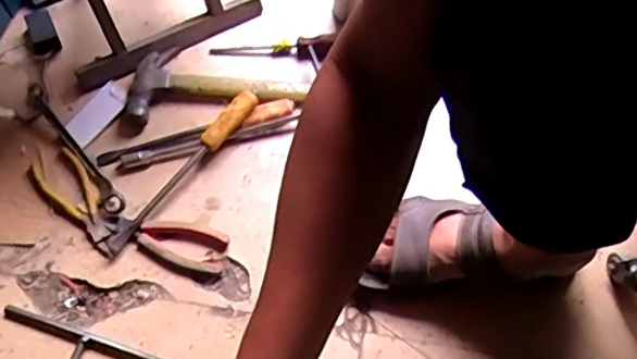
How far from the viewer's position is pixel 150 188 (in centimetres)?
76.7

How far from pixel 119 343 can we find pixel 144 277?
7.9cm

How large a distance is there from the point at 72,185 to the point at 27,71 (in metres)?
0.198

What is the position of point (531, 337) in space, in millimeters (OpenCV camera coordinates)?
(248, 185, 717)

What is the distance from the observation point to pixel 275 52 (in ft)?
2.917

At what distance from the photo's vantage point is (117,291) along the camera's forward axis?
2.353 ft

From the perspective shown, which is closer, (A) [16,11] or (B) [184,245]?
(B) [184,245]

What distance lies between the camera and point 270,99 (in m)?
0.828

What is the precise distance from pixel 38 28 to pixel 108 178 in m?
0.295

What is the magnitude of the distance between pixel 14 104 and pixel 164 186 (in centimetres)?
26.4

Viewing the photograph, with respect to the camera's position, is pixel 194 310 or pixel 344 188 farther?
pixel 194 310

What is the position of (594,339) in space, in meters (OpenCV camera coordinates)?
(0.324, 0.189, 0.722)

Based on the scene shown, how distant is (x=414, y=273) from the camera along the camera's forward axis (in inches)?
27.15

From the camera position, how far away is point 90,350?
2.209 feet

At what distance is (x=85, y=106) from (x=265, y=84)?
0.790ft

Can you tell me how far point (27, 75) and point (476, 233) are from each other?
64.5 centimetres

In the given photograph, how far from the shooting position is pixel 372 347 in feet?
2.292

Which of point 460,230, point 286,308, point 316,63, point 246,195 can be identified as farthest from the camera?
point 316,63

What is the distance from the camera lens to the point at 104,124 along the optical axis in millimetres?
810

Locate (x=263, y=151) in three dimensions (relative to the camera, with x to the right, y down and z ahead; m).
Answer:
(-0.072, -0.036, 0.808)

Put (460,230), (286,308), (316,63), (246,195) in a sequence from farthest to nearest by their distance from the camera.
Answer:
1. (316,63)
2. (246,195)
3. (460,230)
4. (286,308)

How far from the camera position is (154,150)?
2.623ft

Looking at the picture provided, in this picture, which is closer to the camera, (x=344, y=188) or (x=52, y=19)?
(x=344, y=188)
